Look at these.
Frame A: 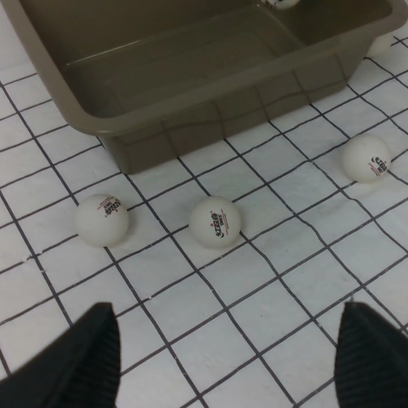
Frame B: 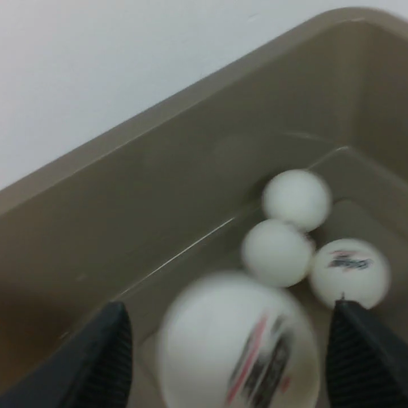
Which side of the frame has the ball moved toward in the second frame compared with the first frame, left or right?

Right

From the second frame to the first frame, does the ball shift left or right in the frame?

Left

